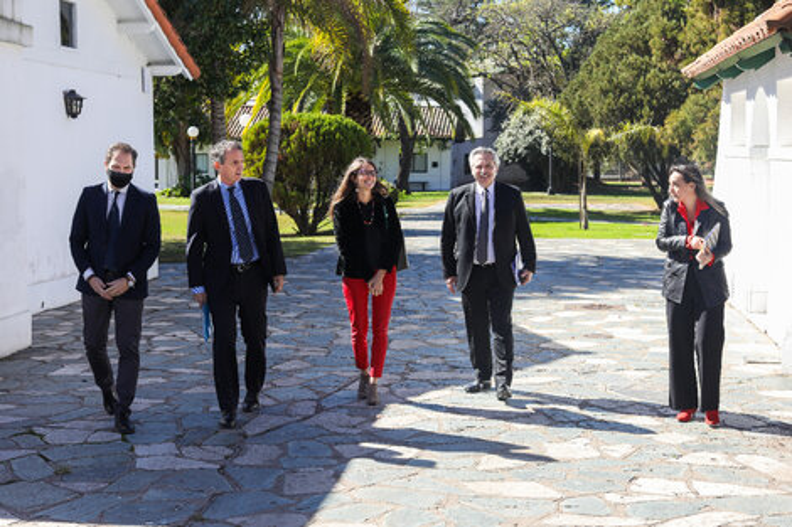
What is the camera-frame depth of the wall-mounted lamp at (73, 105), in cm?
1310.2
